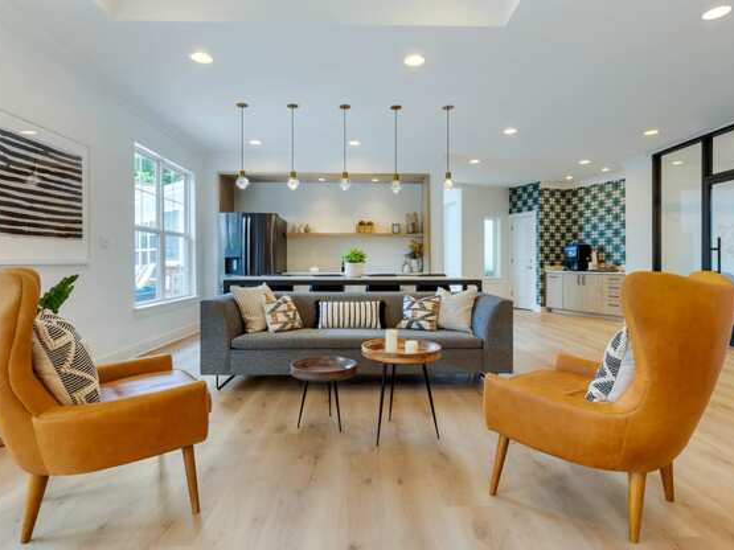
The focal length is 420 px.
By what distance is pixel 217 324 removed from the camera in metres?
3.23

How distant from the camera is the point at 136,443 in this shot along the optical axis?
5.07 feet

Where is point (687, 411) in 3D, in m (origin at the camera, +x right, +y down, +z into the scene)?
(1.11, 0.48, 1.48)

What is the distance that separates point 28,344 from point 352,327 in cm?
251

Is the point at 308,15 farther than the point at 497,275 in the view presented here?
No

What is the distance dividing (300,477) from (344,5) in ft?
9.68

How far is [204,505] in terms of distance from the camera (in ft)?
5.67

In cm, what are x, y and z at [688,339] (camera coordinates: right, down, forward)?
(105, 21, 138)

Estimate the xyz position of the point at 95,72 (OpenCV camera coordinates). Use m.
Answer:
(-2.34, -1.75, 3.54)

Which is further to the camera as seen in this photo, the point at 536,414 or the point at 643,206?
the point at 643,206

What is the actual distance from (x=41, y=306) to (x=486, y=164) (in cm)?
644

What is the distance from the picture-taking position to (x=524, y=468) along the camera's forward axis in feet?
6.84

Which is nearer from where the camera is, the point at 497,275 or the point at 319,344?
the point at 319,344

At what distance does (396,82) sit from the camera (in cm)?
382

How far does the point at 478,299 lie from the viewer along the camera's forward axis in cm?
364

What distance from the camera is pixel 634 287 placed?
1401mm

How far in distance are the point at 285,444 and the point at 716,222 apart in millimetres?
5809

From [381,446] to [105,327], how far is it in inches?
118

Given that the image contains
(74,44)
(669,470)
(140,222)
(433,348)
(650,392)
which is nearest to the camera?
(650,392)

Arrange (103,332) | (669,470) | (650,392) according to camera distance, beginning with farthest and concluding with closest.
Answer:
(103,332) > (669,470) > (650,392)

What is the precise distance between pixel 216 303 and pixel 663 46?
155 inches

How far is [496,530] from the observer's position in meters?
1.59

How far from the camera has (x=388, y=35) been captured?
303 centimetres
